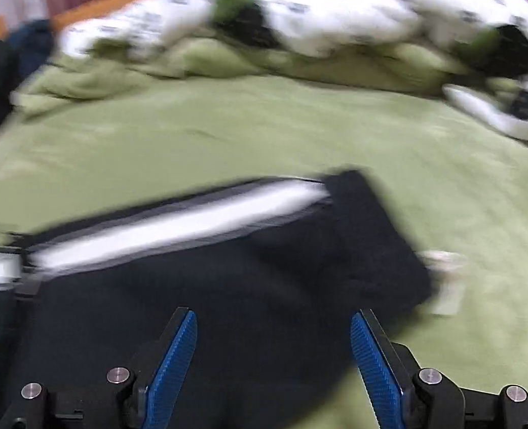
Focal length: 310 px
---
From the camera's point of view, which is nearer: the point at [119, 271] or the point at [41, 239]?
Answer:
The point at [119, 271]
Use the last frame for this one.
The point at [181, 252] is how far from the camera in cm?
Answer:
27.5 centimeters
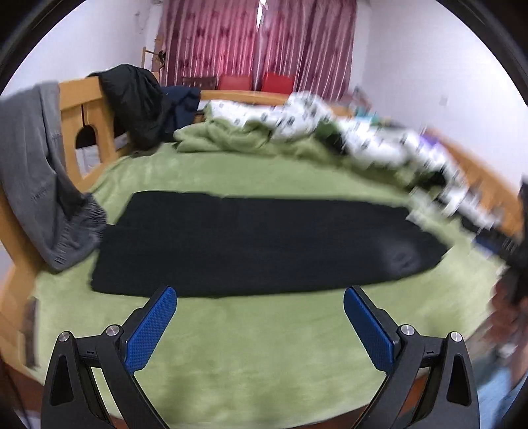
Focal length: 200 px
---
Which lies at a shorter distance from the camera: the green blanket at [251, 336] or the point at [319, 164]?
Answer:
The green blanket at [251, 336]
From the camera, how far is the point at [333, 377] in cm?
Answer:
22.2 centimeters
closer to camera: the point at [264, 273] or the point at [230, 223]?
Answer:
The point at [264, 273]
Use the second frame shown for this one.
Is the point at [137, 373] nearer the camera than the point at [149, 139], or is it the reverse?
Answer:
The point at [137, 373]
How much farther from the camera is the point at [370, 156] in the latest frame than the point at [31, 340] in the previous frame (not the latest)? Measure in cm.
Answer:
51.7 centimeters
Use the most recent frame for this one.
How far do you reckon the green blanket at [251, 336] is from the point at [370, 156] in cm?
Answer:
81.4 centimeters
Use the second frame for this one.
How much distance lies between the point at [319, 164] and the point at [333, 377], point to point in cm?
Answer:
82.5 centimeters
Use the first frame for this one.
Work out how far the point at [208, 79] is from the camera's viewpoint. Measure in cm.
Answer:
67.0 centimeters
